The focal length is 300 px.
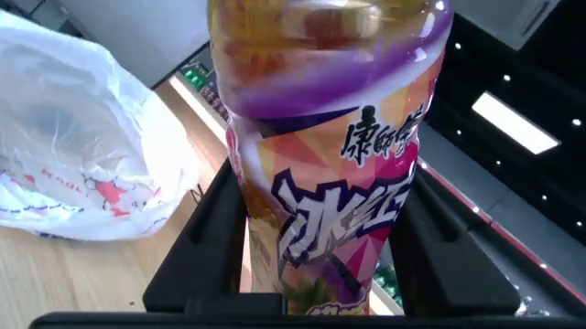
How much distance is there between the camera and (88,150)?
0.47 m

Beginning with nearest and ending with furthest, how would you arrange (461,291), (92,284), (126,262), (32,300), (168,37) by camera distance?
(461,291) → (32,300) → (92,284) → (126,262) → (168,37)

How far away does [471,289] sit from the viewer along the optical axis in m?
0.07

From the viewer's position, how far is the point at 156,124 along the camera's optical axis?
1.556ft

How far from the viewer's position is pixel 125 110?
0.45 meters

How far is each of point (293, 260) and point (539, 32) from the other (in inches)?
125.03

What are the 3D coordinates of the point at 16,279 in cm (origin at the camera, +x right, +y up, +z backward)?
(-23.3, -9.9, -25.6)

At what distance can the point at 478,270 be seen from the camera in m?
0.07

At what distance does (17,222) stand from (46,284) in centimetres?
6.2

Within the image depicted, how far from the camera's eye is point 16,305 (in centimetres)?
24.0

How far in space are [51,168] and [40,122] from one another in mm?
79

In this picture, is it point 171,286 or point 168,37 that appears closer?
point 171,286

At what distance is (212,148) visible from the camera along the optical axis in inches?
26.70

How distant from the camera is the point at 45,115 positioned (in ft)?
1.40

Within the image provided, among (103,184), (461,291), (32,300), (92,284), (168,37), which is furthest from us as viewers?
(168,37)

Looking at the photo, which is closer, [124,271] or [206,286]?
[206,286]

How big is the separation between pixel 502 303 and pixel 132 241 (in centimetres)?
43.5

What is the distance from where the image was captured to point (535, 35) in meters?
2.37

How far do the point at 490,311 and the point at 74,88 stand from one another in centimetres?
52.6

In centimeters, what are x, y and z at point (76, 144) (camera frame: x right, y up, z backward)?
(-32.3, 2.8, -45.5)

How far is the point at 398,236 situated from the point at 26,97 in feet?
1.68

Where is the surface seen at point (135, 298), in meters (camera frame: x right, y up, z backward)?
(-0.172, -0.151, -0.333)

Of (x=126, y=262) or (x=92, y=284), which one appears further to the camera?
(x=126, y=262)
